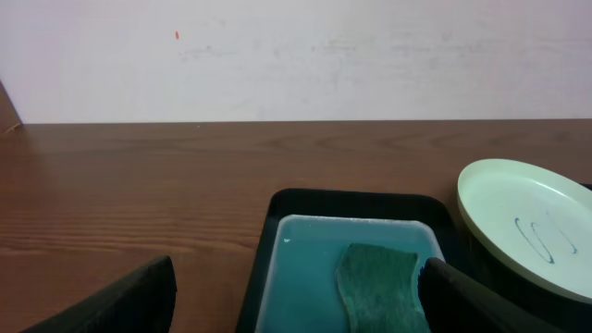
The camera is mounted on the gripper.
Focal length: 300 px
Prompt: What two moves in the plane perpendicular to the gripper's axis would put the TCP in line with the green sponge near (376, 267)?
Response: right by 73 millimeters and down by 131 millimeters

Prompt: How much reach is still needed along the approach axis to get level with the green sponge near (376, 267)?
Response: 134 millimeters

